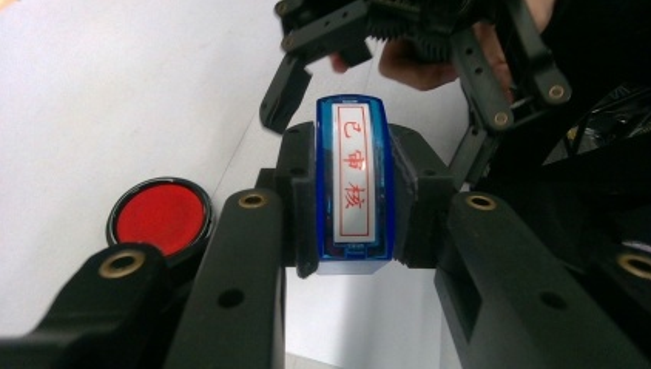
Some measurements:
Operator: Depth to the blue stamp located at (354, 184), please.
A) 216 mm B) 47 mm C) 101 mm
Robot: C) 101 mm
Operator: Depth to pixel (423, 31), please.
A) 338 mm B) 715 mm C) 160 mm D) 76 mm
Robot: C) 160 mm
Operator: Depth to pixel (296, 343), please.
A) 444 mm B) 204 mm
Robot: B) 204 mm
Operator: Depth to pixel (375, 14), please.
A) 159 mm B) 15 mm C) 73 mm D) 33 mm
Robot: A) 159 mm
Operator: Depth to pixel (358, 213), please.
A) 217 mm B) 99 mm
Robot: B) 99 mm
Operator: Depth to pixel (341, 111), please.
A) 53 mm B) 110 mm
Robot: B) 110 mm
